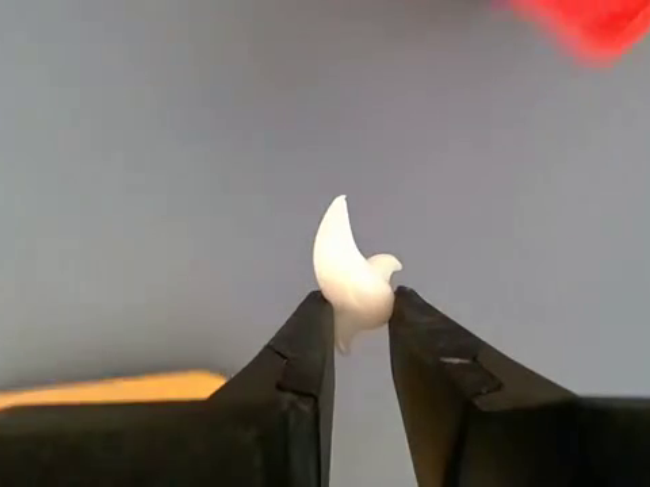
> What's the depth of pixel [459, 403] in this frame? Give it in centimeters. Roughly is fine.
6 centimeters
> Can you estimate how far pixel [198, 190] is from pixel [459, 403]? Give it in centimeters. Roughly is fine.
13 centimeters
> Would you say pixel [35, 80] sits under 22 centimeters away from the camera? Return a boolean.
true
